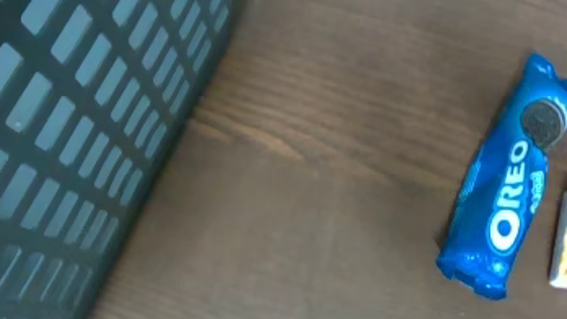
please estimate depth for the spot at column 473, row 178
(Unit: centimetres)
38.6cm

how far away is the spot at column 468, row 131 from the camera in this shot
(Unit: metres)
0.411m

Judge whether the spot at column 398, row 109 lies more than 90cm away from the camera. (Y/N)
N

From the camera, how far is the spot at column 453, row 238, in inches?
14.3in

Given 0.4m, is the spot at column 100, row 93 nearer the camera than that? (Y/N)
Y

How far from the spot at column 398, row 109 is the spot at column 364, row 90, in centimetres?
3.3cm

